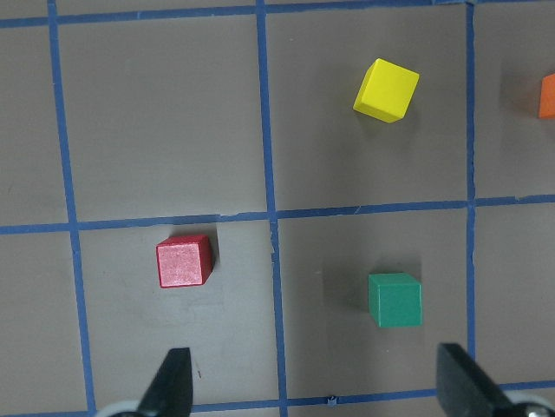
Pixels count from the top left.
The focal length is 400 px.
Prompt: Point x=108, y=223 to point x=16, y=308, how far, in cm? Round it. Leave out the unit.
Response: 16

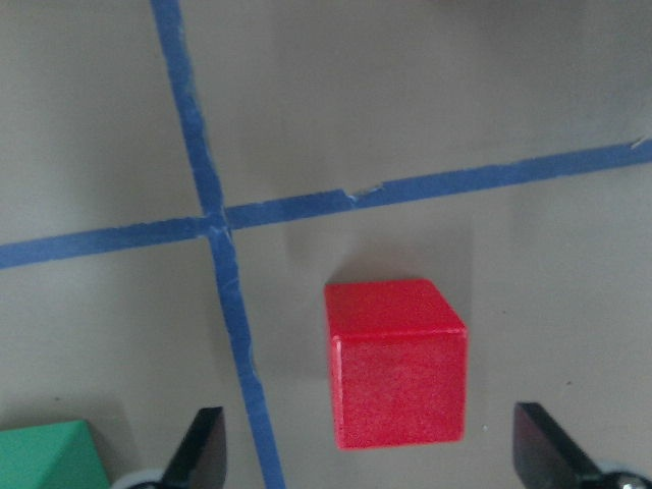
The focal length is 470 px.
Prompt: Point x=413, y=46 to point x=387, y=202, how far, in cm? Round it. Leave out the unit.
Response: 6

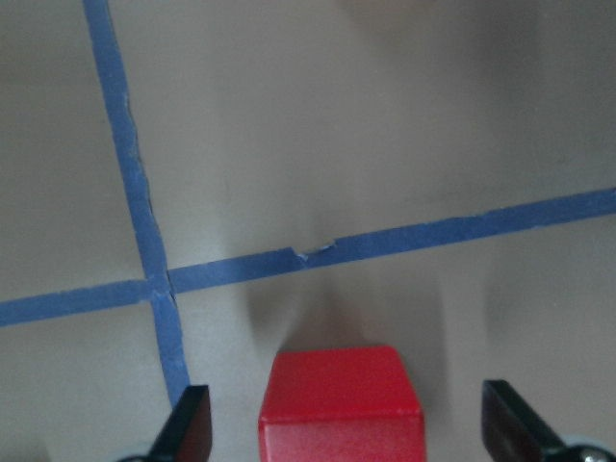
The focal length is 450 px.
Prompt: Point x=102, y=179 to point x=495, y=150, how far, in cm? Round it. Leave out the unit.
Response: 15

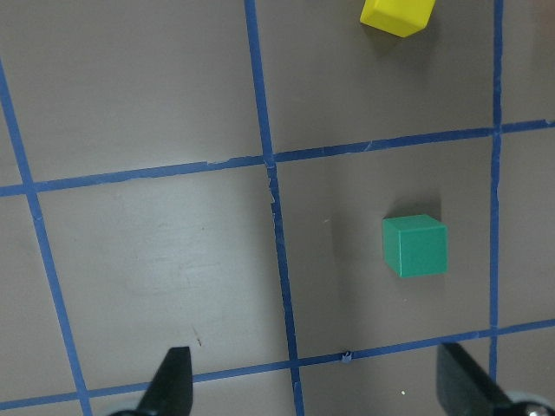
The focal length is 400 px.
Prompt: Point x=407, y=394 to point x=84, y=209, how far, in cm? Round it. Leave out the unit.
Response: 42

